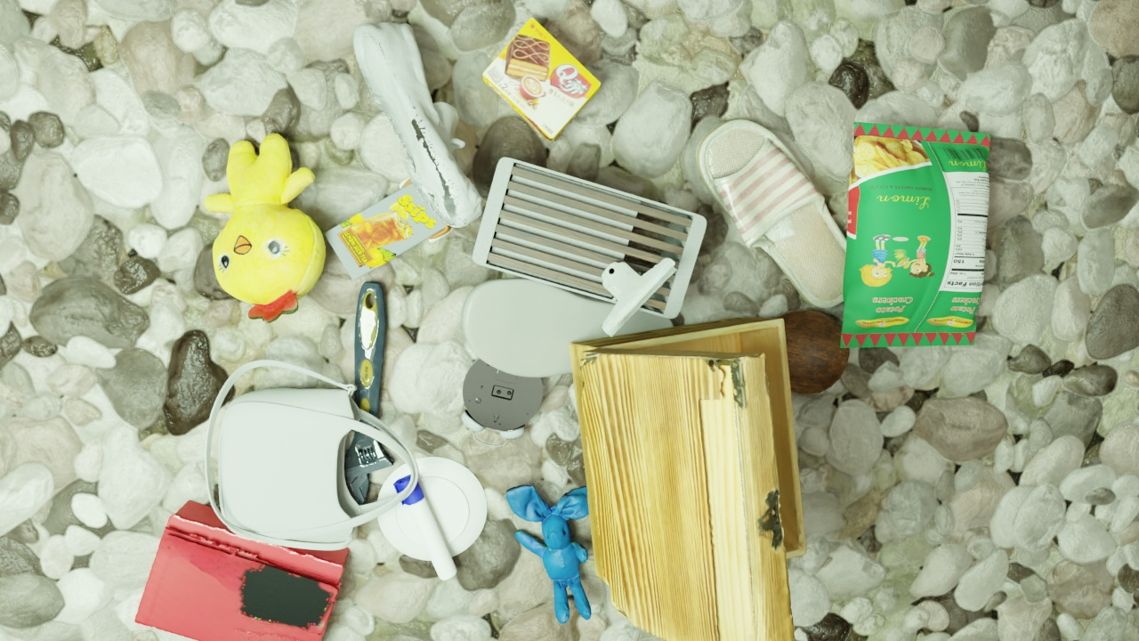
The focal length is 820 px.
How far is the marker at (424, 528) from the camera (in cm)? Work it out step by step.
Edge pixels: (401, 478), (449, 579)
Real size across the view ≈ 13.5 cm
Size in pixels = √((449 − 401)² + (579 − 478)²) = 112 px
Distance from the camera = focal length × real size ÷ size in pixels = 820 × 13.5 ÷ 112 = 98.8 cm
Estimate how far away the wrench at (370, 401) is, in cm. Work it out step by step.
Edge pixels: (377, 282), (361, 504)
Real size across the view ≈ 26.4 cm
Size in pixels = √((377 − 361)² + (504 − 282)²) = 223 px
Distance from the camera = focal length × real size ÷ size in pixels = 820 × 26.4 ÷ 223 = 97.1 cm
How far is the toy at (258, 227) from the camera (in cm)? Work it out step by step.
Edge pixels: (243, 140), (272, 321)
Real size across the view ≈ 20.1 cm
Size in pixels = √((272 − 243)² + (321 − 140)²) = 183 px
Distance from the camera = focal length × real size ÷ size in pixels = 820 × 20.1 ÷ 183 = 90.1 cm
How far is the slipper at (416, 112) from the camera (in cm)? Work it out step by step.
Edge pixels: (375, 24), (459, 227)
Real size across the view ≈ 23.4 cm
Size in pixels = √((459 − 375)² + (227 − 24)²) = 220 px
Distance from the camera = focal length × real size ÷ size in pixels = 820 × 23.4 ÷ 220 = 87.2 cm
